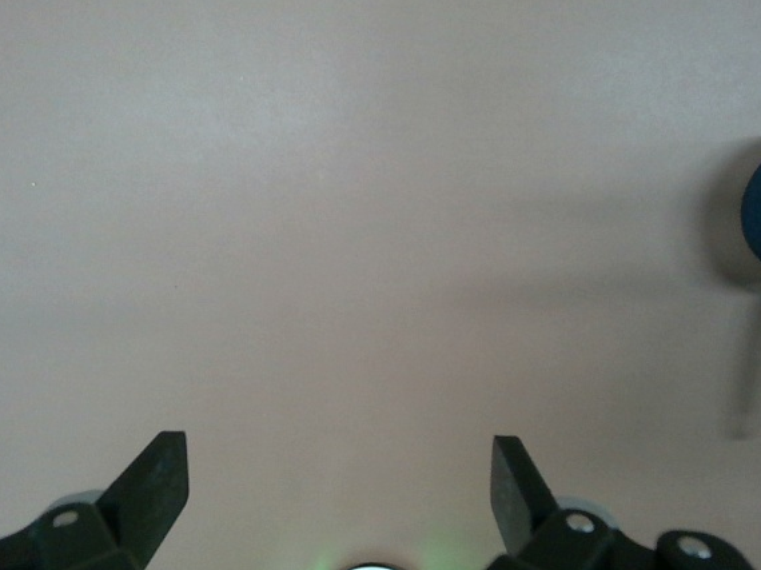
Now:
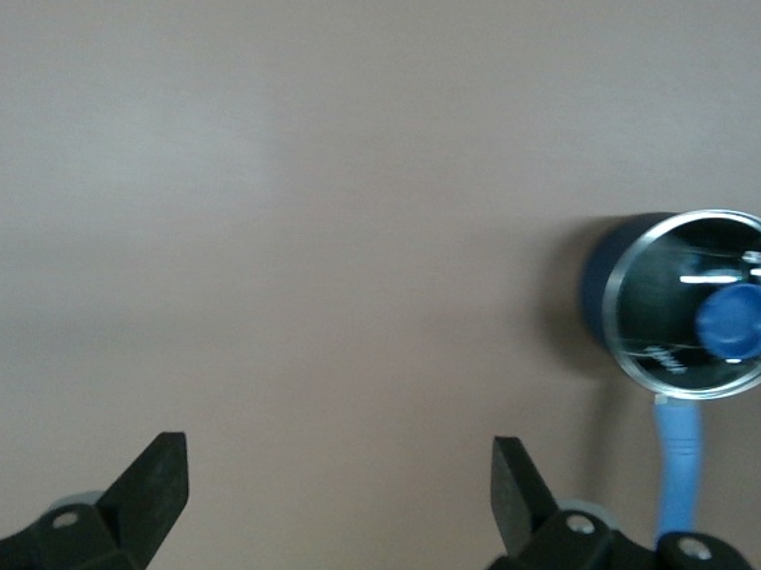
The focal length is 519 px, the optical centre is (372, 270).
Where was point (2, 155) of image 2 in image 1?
[193, 109]
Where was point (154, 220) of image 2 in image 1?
[335, 163]
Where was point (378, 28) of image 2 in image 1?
out of view
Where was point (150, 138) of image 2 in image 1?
[331, 84]
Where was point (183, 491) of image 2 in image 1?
on the gripper
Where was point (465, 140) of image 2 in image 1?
[633, 70]
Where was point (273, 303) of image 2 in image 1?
[446, 235]
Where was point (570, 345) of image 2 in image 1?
[730, 263]
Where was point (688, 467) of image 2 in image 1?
out of view
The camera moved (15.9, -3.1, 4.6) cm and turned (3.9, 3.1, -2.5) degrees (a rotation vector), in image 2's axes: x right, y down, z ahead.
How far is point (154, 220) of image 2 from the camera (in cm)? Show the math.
Same point in image 1: (335, 163)
Lens distortion: small
With the camera's turn undone = (335, 163) rotated by (-3.9, -3.1, 2.5) degrees = (311, 197)
Parallax in x = 311 - 154 = 157 px
Pixels from centre = 311 - 372 = -61 px
Depth = (focal length × move right - pixels from centre × move ahead) / parallax = (519 × 15.9 - (-61) × 4.6) / 157 = (8252.1 - (-280.6)) / 157 = 8532.7 / 157 = 54.3 cm
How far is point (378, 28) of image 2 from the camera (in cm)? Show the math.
Same point in image 1: out of view, so can't triangulate
Depth by eye ≈ 50.2 cm
